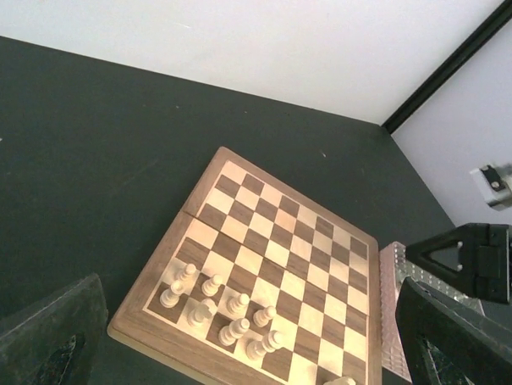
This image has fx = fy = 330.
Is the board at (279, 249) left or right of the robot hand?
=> right
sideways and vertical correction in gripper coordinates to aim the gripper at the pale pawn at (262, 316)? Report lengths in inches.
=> right 0.4 in, down 7.5 in
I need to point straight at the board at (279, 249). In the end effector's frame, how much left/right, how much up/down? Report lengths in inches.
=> right 1.3 in, down 7.1 in
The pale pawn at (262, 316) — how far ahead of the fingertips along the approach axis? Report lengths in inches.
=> 6.7 in
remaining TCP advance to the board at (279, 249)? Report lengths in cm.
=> 26.6 cm
